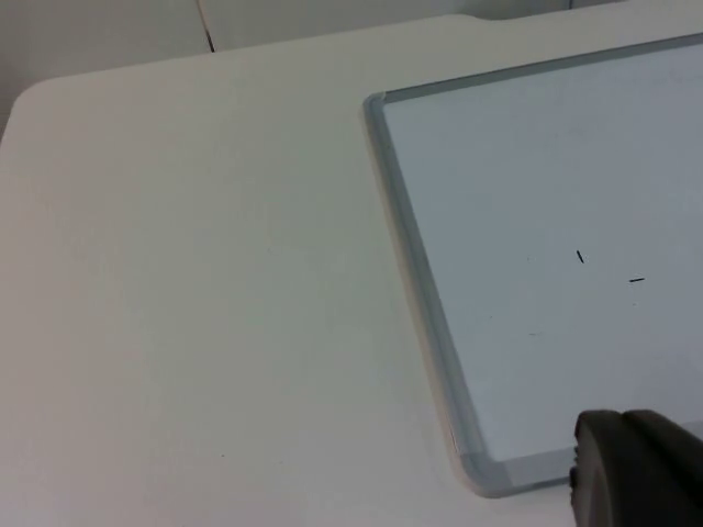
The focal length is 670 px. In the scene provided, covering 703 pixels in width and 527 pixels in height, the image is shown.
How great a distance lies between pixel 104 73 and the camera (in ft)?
2.410

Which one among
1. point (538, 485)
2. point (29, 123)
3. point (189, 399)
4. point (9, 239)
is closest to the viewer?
point (538, 485)

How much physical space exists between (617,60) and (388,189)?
0.269m

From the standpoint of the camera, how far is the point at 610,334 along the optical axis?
0.452 m

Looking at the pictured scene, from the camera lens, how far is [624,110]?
59.9 centimetres

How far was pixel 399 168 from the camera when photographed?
58.3 cm

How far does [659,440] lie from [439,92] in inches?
22.83

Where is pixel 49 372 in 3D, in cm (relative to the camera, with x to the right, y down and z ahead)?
(-21.7, 6.9, 48.2)

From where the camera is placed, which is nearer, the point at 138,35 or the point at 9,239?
the point at 9,239

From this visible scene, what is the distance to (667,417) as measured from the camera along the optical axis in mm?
409

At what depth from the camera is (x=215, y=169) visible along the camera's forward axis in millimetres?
610

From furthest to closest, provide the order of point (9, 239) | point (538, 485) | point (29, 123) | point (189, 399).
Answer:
point (29, 123)
point (9, 239)
point (189, 399)
point (538, 485)

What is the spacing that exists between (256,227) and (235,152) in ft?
0.343

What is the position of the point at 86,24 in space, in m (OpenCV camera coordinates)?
(-0.276, -0.257, 0.695)

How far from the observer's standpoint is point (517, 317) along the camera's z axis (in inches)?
18.45

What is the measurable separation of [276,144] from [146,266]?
0.170 metres

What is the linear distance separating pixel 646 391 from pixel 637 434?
34.9 cm

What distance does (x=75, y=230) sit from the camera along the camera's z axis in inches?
22.69

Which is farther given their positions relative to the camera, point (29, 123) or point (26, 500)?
point (29, 123)

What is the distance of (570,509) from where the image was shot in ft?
1.254

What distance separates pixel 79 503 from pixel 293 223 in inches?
10.14

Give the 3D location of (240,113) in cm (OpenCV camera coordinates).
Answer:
(-11.3, -15.9, 66.0)
